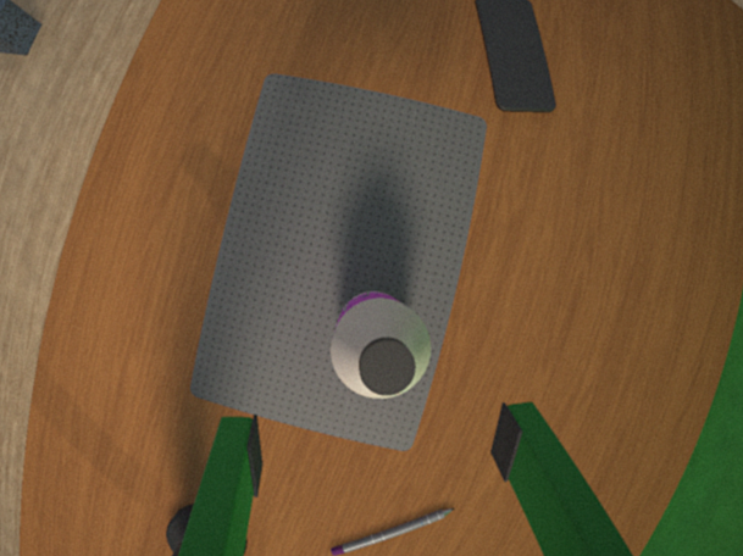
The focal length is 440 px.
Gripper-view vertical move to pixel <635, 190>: up
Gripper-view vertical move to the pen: down
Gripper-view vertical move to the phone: up
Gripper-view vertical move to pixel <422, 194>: up
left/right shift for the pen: 60 mm right
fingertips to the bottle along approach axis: 100 mm
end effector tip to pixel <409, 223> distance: 305 mm
